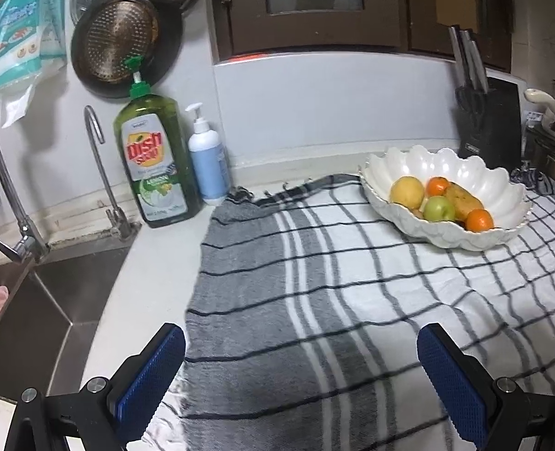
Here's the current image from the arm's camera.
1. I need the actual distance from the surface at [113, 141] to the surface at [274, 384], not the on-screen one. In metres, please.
0.527
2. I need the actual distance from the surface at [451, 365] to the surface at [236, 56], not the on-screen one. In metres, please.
0.590
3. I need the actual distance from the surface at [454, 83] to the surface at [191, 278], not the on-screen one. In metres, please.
0.642
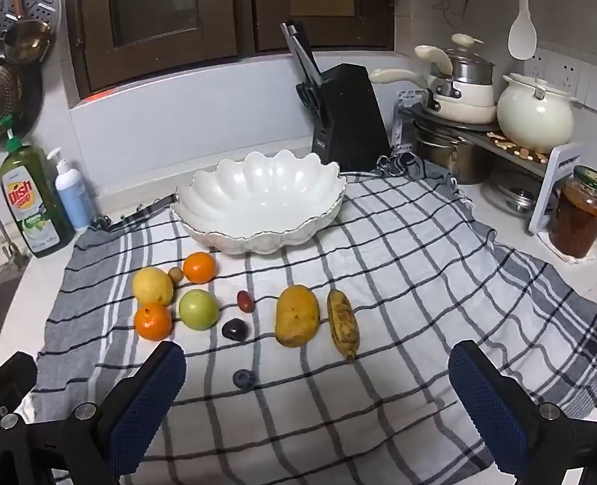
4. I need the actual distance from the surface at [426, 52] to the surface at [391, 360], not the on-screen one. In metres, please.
0.457
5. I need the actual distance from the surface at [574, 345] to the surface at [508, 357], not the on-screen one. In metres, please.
0.113
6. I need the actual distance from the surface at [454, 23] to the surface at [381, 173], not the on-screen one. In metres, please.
0.428
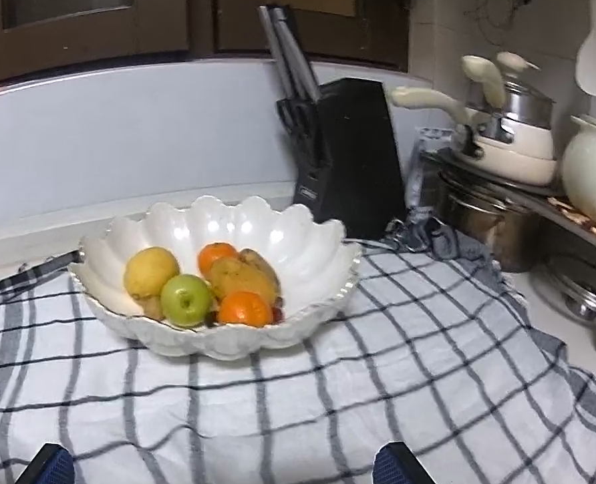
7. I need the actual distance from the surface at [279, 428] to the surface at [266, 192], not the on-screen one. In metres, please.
0.411
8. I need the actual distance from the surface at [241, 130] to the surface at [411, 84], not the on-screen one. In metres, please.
0.317
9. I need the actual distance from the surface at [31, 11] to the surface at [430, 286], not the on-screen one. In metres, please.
0.657
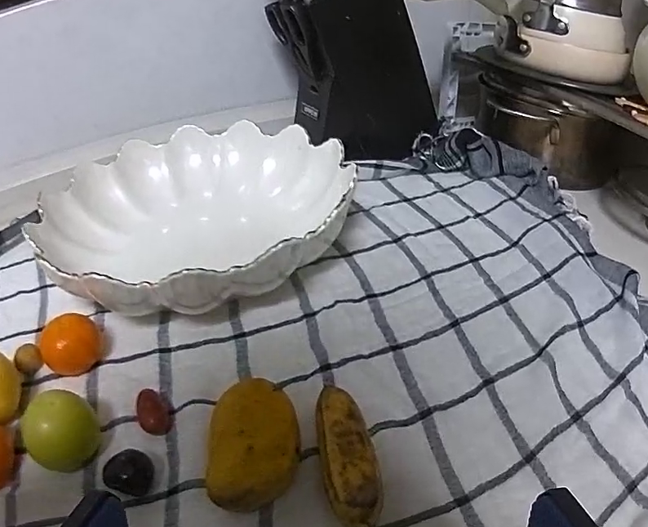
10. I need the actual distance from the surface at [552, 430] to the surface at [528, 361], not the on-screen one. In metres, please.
0.060
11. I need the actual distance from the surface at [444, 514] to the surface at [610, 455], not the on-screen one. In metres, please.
0.117
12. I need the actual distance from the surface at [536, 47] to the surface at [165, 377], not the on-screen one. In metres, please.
0.504
